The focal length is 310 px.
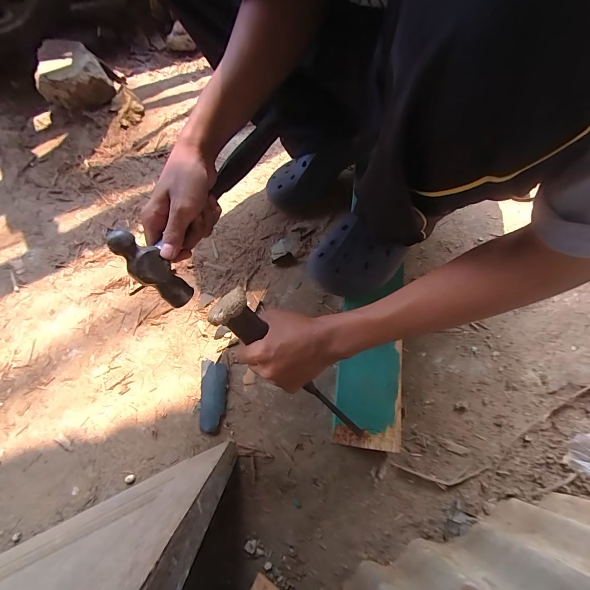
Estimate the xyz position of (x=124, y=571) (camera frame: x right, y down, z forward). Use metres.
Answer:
(-0.108, 0.176, 0.200)

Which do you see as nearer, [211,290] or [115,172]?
[211,290]

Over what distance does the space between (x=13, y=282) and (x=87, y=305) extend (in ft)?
0.523

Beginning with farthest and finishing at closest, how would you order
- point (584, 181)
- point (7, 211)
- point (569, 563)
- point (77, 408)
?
point (7, 211) > point (77, 408) > point (569, 563) > point (584, 181)

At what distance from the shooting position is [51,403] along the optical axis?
20.65 inches

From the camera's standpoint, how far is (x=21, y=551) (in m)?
0.428

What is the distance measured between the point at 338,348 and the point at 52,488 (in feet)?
1.642

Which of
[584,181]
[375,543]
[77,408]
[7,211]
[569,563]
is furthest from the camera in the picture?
[7,211]

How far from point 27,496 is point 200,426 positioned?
10.81 inches

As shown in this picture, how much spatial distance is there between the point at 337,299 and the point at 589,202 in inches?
15.43

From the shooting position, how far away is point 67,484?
1.579 feet

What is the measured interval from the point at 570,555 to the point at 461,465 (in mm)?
156

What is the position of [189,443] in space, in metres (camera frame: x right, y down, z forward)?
(-0.167, 0.235, 0.497)

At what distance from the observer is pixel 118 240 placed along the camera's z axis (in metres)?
0.303

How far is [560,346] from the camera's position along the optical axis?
0.523 m

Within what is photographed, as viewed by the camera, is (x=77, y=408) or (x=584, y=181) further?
(x=77, y=408)

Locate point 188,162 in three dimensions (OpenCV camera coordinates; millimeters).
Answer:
(-109, -136, 323)

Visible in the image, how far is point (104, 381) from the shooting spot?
0.532m

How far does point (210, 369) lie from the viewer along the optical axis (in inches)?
20.76

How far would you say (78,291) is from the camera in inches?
23.79

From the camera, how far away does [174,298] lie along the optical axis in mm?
345

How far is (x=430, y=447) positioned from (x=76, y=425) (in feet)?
1.848

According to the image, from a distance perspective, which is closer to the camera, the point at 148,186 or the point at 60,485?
the point at 60,485
